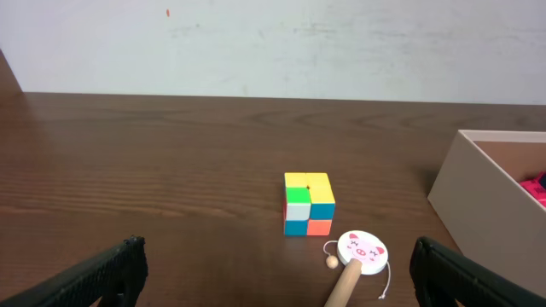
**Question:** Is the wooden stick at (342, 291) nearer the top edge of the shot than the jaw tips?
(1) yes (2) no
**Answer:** (2)

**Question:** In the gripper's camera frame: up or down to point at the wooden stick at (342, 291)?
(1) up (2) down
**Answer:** (2)

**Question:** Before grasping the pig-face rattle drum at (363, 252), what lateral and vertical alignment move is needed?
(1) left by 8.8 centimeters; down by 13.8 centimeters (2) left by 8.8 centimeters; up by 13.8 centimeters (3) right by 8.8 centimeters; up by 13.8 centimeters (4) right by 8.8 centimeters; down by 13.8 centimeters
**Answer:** (4)

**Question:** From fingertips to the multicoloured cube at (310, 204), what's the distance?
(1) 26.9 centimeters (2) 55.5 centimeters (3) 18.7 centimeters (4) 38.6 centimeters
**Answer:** (3)

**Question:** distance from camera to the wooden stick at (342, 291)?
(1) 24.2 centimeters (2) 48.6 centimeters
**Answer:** (1)

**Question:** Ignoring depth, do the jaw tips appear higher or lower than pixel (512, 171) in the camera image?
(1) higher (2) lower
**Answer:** (2)

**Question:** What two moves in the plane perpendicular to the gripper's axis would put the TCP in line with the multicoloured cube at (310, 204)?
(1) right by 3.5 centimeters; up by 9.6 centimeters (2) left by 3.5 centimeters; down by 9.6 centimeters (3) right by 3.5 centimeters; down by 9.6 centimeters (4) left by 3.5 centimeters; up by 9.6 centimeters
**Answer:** (3)

